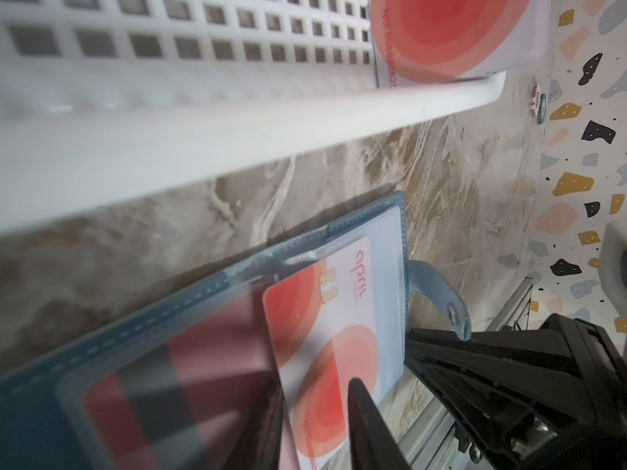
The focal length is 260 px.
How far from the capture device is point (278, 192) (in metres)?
0.094

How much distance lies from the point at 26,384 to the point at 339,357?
91mm

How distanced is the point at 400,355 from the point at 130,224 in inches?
5.75

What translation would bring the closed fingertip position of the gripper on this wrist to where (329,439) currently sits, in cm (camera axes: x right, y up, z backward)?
(0.7, -2.7, -1.7)

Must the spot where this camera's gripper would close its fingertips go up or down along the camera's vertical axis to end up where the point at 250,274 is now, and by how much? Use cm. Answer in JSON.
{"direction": "up", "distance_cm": 4.3}

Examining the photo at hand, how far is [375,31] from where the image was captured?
112mm

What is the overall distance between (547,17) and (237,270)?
0.435 ft

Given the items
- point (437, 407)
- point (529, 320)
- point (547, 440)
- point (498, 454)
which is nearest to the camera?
point (547, 440)

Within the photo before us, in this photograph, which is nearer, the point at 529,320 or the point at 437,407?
the point at 437,407

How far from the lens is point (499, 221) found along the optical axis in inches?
12.14

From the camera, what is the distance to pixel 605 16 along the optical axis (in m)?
0.446

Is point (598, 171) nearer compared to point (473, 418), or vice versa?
point (473, 418)

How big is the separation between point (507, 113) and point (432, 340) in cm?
25.5

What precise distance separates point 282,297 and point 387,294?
0.067m

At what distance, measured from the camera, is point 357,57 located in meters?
0.114

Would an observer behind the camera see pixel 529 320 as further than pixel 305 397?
Yes

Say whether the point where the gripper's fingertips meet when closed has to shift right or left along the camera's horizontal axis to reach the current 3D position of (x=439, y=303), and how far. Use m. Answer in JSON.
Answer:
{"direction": "right", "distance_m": 0.066}

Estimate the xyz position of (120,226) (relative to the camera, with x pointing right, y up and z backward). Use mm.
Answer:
(-46, 2, -64)

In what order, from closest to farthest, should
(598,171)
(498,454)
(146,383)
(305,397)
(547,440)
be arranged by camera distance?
(146,383)
(305,397)
(547,440)
(498,454)
(598,171)

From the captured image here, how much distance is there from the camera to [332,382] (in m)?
0.106

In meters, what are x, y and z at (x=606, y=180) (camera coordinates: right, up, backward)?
(0.514, 0.090, -0.465)

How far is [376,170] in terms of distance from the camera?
5.20 inches

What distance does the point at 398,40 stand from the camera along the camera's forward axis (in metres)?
0.108

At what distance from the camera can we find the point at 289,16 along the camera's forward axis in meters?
0.089

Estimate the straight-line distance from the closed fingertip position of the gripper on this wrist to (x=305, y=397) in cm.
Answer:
0.7

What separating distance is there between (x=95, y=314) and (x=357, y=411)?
0.072 meters

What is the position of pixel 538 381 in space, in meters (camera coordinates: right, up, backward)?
(0.111, -0.067, -0.126)
